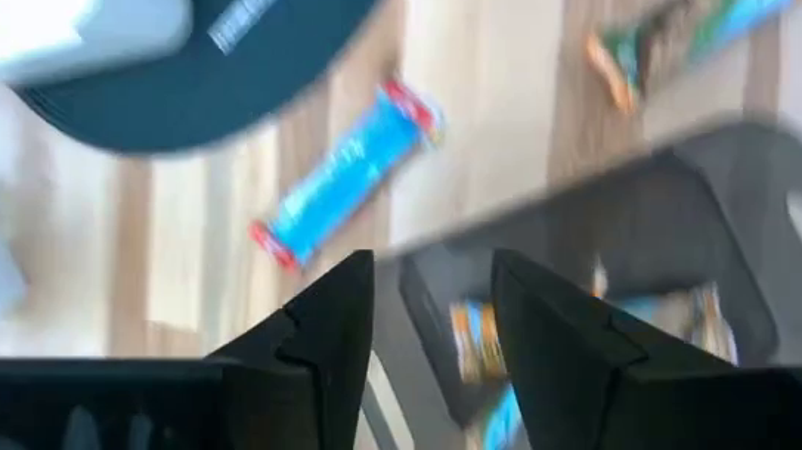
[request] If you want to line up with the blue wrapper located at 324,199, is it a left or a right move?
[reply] left
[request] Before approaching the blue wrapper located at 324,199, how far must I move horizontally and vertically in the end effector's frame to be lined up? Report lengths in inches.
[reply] 2.0 in left, 1.8 in down
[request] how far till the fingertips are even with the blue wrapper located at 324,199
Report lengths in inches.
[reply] about 6.5 in
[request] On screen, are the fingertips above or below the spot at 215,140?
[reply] below
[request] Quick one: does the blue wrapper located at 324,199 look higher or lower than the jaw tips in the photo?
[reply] higher
